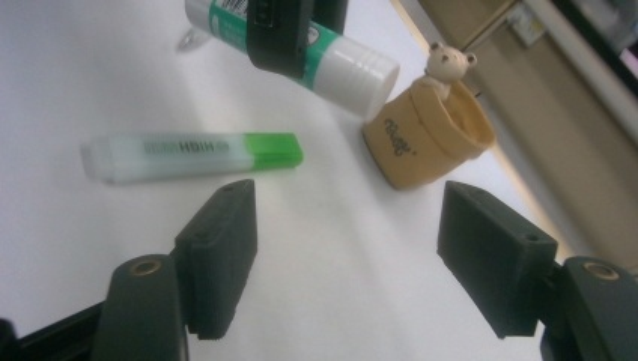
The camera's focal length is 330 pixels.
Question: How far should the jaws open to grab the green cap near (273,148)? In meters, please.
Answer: About 0.023m across.

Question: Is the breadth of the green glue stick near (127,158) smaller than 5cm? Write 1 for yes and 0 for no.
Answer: 1

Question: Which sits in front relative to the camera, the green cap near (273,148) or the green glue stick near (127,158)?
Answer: The green glue stick is closer to the camera.

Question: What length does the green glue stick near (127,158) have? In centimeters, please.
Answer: Estimated 12.2cm.

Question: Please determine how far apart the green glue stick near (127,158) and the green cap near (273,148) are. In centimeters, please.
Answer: Looks like 8.4cm.

